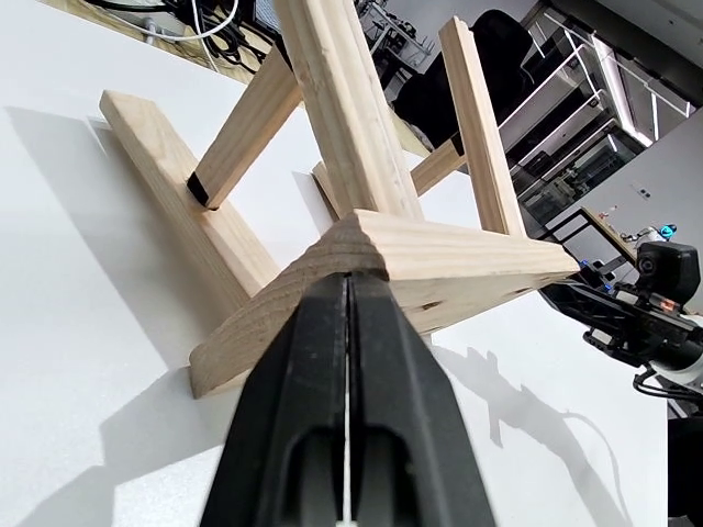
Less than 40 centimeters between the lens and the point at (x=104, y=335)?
yes
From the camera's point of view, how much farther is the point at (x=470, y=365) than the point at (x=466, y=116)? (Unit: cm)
The depth offset of the point at (x=470, y=365) relative to the point at (x=466, y=116) is 10.5 centimeters.
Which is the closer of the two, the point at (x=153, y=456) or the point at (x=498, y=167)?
Of the point at (x=498, y=167) and the point at (x=153, y=456), the one nearer the lens is the point at (x=153, y=456).
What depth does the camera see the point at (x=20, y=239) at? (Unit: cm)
In this image, the depth of the point at (x=20, y=239) is roughly 17.0 centimeters.
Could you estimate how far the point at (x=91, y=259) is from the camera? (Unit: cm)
From where the picture was taken, the point at (x=91, y=259) is about 18.7 centimeters away.
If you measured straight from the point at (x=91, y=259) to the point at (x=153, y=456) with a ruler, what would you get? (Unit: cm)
The distance from the point at (x=91, y=259) to the point at (x=153, y=456) is 11.2 centimeters.
